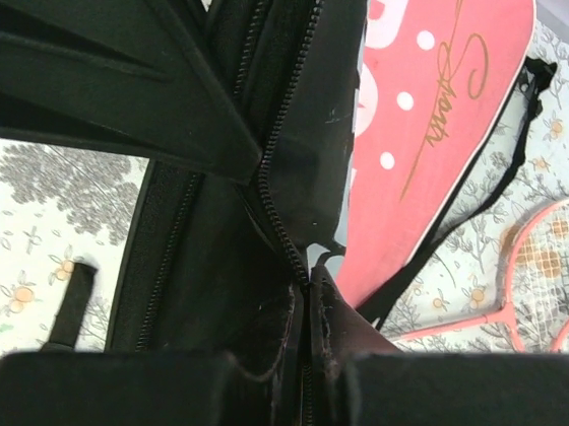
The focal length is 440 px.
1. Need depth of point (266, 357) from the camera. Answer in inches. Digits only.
2.9
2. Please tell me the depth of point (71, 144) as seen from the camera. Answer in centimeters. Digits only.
10.7
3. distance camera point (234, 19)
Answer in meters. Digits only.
0.104
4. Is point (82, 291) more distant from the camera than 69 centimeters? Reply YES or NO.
NO
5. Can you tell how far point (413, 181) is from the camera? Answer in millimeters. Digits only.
394
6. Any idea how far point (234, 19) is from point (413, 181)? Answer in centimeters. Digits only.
31.8
